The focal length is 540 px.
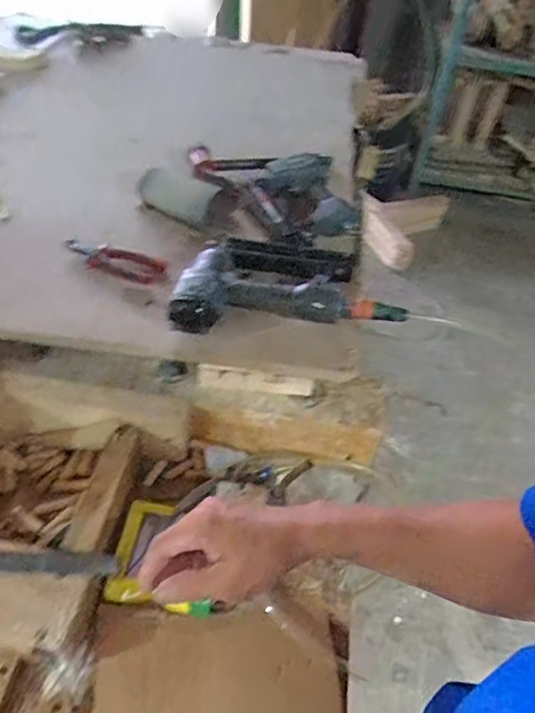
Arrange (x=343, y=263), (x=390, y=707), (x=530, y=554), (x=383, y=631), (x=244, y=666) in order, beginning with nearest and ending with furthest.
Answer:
(x=530, y=554), (x=244, y=666), (x=343, y=263), (x=390, y=707), (x=383, y=631)

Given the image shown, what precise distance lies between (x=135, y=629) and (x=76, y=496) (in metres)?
0.190

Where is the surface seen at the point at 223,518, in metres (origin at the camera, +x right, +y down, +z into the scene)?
(-0.037, 0.135, 0.452)

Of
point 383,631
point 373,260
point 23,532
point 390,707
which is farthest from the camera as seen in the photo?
point 373,260

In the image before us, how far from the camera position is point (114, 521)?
683mm

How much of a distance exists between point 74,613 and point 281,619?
0.228 m

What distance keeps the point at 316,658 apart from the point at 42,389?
0.488 metres

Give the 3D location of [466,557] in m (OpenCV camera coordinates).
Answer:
(0.159, 0.160, 0.432)

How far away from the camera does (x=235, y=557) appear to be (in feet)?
1.460

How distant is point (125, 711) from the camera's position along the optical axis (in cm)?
55.4

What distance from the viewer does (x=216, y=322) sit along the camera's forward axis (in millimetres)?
705

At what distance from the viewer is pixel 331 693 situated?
23.06 inches

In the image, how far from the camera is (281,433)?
0.758 metres

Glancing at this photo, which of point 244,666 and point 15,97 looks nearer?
point 244,666

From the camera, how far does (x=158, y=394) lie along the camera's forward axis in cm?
74.8

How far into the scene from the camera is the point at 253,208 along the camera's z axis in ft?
3.132

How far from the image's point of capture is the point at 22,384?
2.466 feet

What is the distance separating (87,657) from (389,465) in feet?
4.282

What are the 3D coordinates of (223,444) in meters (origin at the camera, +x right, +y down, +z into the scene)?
(-0.065, 0.129, 0.796)

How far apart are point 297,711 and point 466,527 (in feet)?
0.987

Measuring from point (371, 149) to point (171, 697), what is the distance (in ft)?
4.504

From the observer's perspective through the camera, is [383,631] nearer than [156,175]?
No

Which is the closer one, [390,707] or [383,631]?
[390,707]
